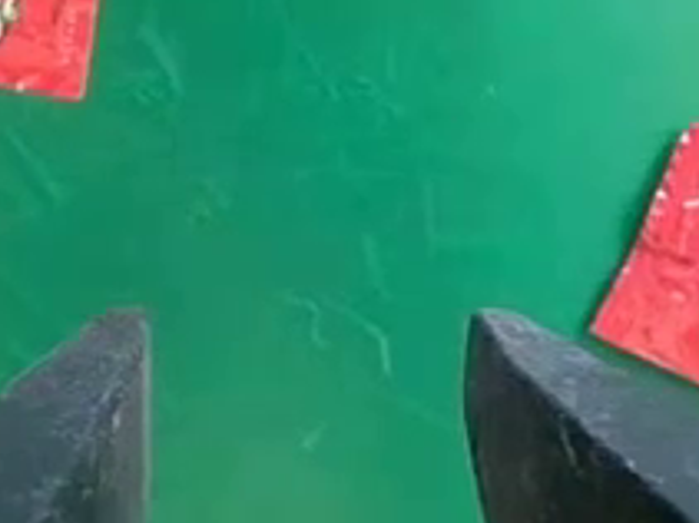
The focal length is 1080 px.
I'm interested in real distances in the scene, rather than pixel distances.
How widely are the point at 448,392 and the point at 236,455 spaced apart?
6.9 centimetres

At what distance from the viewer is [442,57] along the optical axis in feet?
1.13

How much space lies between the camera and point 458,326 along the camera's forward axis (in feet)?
1.13

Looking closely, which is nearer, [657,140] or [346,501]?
[346,501]

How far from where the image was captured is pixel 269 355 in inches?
12.83

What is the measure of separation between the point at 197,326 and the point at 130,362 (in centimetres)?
22.9

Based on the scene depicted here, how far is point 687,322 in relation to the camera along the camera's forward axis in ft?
1.17

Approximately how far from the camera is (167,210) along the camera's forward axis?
0.32 m

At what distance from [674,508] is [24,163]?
0.26 m

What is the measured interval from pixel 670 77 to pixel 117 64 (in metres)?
0.18

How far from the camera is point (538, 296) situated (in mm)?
352

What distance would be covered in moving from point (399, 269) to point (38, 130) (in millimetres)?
117

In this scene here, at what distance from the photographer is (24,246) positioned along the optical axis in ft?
1.00

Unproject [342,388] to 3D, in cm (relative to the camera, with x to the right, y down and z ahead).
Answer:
(-0.3, 3.8, 33.2)

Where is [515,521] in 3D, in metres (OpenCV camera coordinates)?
(0.014, 0.022, 0.097)

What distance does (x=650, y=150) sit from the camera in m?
0.36

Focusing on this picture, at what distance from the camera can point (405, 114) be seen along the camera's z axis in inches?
13.39

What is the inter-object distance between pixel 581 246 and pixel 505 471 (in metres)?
0.27

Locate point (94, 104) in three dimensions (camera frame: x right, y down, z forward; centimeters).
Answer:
(-7.6, -4.7, 31.2)
